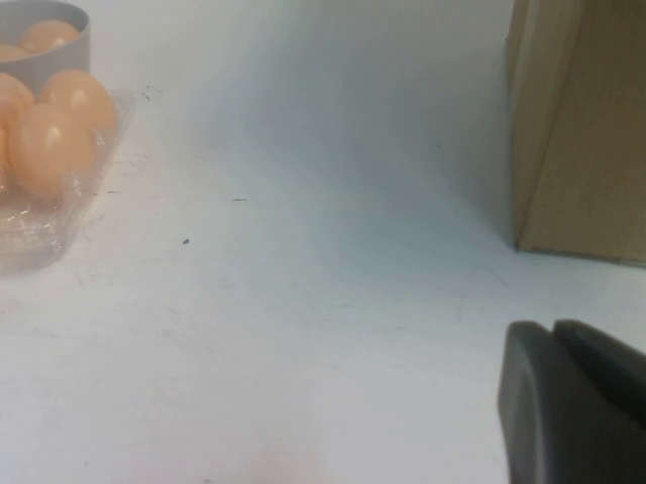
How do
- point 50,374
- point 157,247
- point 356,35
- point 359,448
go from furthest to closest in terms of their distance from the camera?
point 356,35 > point 157,247 > point 50,374 > point 359,448

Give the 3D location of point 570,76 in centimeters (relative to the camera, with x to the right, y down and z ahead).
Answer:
(10.7, -7.3, 25.8)

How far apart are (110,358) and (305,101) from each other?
24.5cm

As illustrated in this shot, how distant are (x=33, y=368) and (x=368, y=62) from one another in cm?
33.5

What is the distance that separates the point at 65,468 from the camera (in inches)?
9.18

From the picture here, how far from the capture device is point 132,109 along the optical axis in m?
0.438

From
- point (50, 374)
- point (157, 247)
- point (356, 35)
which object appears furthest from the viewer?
point (356, 35)

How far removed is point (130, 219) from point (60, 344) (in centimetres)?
9.0

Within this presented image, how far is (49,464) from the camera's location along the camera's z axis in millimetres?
234

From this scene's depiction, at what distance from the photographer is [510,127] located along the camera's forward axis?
1.319 ft

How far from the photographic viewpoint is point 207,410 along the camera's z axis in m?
0.248

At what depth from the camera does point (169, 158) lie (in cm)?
39.0

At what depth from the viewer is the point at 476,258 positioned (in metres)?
0.309

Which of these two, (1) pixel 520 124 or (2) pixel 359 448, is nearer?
(2) pixel 359 448

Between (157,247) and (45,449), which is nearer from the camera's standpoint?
(45,449)

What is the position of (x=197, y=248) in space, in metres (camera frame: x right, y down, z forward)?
(-0.062, 0.000, 0.323)

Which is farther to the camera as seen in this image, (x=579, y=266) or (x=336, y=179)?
(x=336, y=179)

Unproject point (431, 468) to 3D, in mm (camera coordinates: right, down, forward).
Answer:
(42, 80, 224)

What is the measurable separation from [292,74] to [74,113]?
0.175 metres

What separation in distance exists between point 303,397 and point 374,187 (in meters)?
0.153

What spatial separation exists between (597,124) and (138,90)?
1.074 feet

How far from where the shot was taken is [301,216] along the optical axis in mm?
341

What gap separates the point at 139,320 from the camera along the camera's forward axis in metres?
0.287
